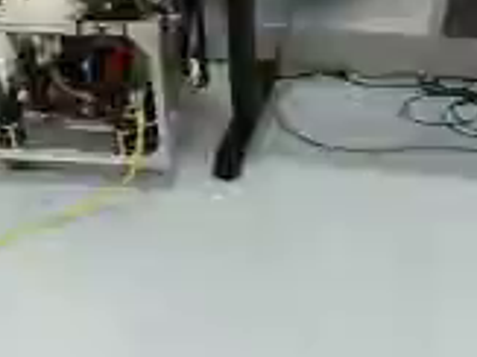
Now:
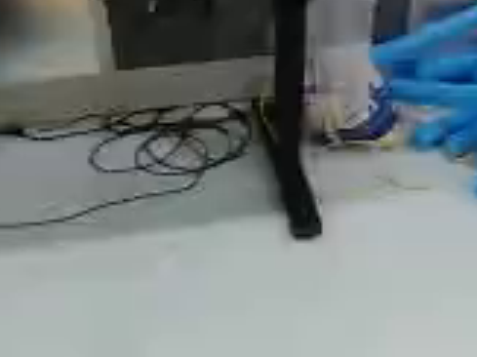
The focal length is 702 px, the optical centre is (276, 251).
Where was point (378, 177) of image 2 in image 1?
out of view
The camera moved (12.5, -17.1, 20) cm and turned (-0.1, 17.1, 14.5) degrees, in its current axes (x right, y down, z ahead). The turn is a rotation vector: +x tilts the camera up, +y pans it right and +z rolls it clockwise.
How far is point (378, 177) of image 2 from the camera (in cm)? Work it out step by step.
Match in image 1: out of view, so can't triangulate
Depth by eye ≈ 171.8 cm
